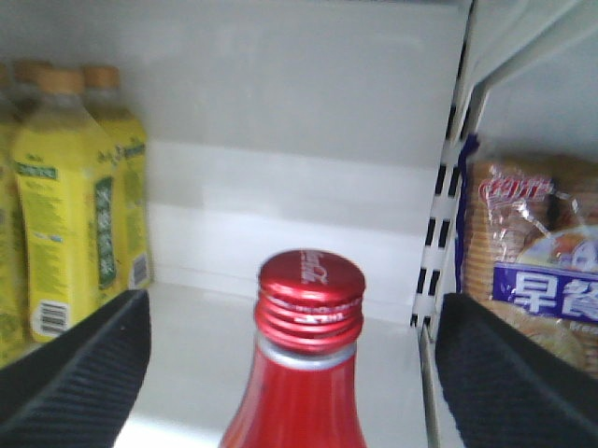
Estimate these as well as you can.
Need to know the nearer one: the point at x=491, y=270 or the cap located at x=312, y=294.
the cap located at x=312, y=294

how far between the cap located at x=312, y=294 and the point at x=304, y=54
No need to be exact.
roughly 317 mm

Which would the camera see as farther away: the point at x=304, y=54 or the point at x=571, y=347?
the point at x=304, y=54

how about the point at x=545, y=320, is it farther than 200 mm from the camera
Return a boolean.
true

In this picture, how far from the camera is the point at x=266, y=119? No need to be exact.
roughly 407 mm

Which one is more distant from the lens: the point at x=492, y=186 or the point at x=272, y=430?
the point at x=492, y=186

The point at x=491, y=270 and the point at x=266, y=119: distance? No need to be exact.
roughly 220 mm

